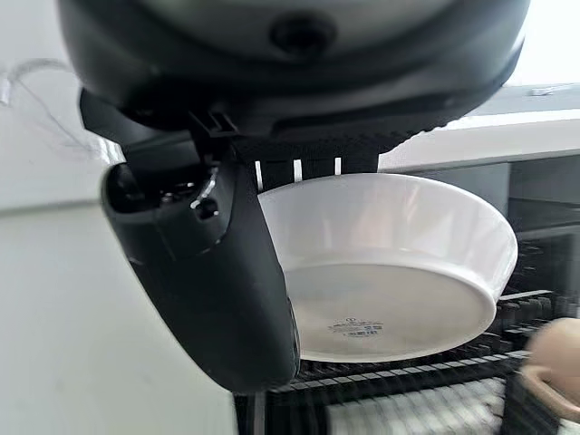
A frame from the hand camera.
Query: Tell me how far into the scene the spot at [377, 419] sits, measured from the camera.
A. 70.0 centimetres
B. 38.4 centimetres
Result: B
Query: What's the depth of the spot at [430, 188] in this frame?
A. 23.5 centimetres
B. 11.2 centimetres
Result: B
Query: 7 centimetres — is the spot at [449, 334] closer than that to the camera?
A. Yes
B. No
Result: B
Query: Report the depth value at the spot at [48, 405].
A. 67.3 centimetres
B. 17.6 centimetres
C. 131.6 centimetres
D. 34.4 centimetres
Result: D
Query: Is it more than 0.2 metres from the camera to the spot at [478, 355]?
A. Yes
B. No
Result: A
